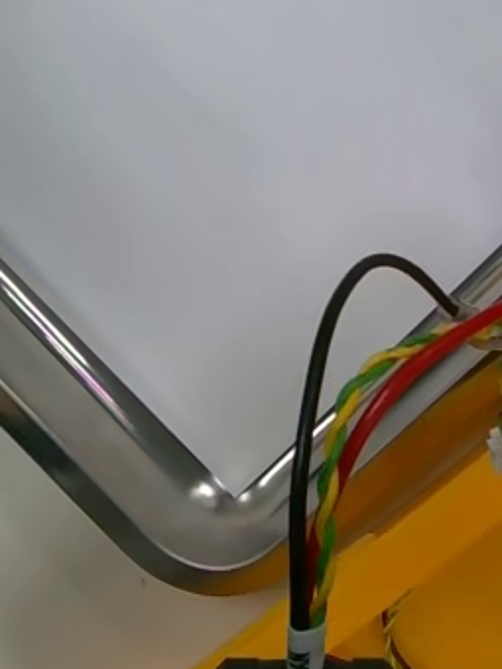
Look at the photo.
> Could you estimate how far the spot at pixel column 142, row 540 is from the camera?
roughly 25.6 cm
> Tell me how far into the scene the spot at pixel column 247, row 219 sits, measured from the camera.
roughly 25.8 cm
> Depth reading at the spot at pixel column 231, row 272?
roughly 26.3 cm
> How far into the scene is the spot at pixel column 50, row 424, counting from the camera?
roughly 25.8 cm
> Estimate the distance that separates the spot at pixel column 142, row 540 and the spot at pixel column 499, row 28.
roughly 19.7 cm
